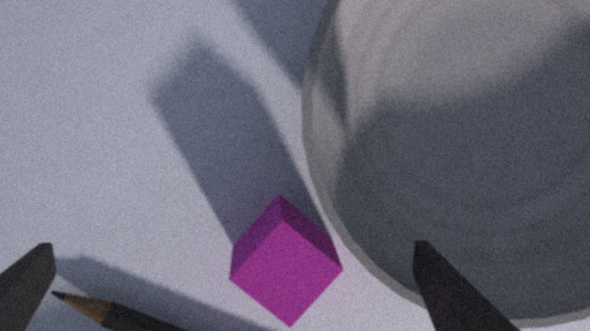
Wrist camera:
[INFO] the bowl at pixel 492,91 target offset from fingertips: 8.7 cm to the right, 4.0 cm up, 3.5 cm forward.
[INFO] fingers to the point at 168,193 forward along the tool axis: 3.1 cm.
[INFO] planar TCP move to the block at pixel 284,261: 1.5 cm to the right, 0.5 cm down.
[INFO] depth reading for the block at pixel 284,261: 15.2 cm.
[INFO] fingertip plane to the point at 515,261: 1.4 cm.
[INFO] end effector lateral offset to the point at 515,261: 9.2 cm to the right.
[INFO] pre-approach TCP alignment for the point at 168,193: 2.5 cm to the left, 0.5 cm up.
